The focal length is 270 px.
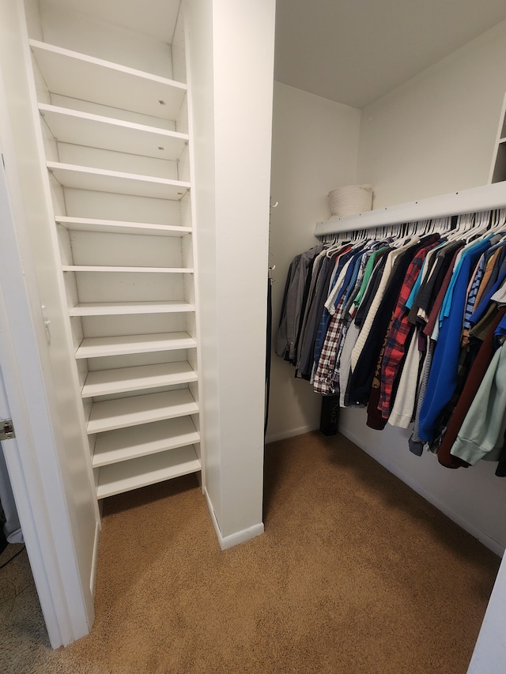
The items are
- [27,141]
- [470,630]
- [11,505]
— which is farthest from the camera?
[11,505]

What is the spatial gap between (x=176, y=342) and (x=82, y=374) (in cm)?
51

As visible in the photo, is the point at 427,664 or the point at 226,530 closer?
the point at 427,664

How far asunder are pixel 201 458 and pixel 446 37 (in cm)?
264

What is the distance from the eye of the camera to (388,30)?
1.35 meters

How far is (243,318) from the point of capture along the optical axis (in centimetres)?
119

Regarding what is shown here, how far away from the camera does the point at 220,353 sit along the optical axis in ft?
3.85

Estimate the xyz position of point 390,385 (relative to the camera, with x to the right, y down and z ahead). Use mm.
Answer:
(636, 222, 1247)

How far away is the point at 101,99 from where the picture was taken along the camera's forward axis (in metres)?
1.31

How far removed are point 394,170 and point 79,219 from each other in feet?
6.26

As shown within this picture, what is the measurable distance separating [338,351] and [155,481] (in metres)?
1.31

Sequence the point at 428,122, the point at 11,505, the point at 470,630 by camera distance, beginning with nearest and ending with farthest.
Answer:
the point at 470,630
the point at 11,505
the point at 428,122

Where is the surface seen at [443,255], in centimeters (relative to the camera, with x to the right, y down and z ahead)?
(79, -34, 113)

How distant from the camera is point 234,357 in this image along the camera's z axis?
47.4 inches

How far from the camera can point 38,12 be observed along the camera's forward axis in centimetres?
116

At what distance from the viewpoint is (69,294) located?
50.5 inches

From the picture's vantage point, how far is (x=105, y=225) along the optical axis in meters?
1.23

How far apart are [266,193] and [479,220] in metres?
1.03

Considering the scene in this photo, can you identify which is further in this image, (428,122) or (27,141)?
(428,122)

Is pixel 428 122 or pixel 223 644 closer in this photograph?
pixel 223 644

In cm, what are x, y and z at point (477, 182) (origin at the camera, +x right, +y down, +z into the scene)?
(118, -81, 142)

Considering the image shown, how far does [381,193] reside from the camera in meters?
1.91

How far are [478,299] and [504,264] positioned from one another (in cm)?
14
